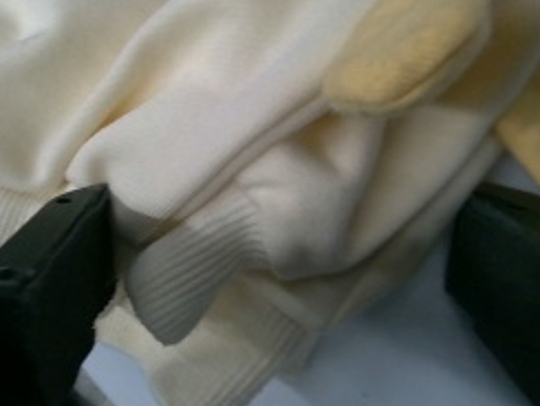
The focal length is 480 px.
1. Distance of the point at <525, 23> relative to the point at <422, 164>? Measure in mm.
Roughly 29 mm.
2. How far from the camera would you say the point at <441, 140> is? Measure in mm.
Roughly 87 mm.
3. Not the pixel distance, the real one: how far is the point at <322, 321> from the point at <441, 140>? Measure in mm.
Roughly 42 mm.
4. Give me the range from the camera to the point at <422, 164>. Measure in mm.
Roughly 88 mm.
5. Find the depth of the point at <322, 321>. Measure in mm.
Roughly 98 mm.
6. If I'm looking through this camera, how far away is the point at <309, 321>? Measure in mm.
Roughly 99 mm.
7. Estimate the distance that separates the point at <499, 226> and the point at <309, 321>. Measure in mm.
Roughly 40 mm.
